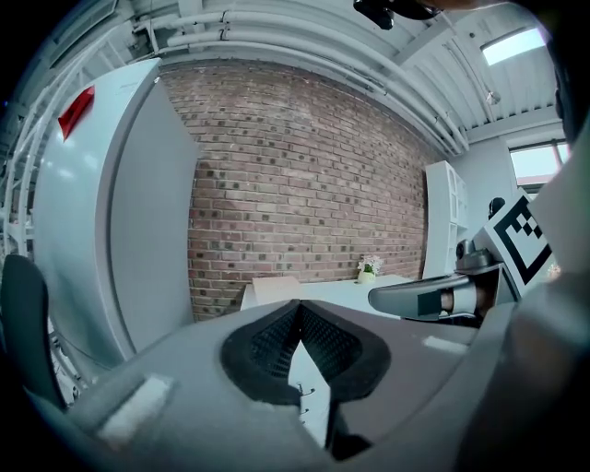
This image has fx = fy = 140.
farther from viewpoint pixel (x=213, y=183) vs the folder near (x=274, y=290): Pixel (x=213, y=183).
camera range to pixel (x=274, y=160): 78 cm.
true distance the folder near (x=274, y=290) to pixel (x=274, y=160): 73 cm.
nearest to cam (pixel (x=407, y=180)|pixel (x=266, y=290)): Pixel (x=266, y=290).
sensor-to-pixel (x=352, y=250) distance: 96 cm.
